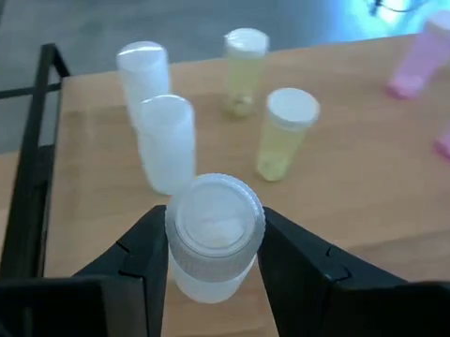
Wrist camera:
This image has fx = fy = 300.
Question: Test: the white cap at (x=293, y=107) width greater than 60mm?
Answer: No

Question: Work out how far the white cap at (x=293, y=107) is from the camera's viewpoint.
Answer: About 164mm

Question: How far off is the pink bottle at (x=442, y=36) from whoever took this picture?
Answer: About 206mm

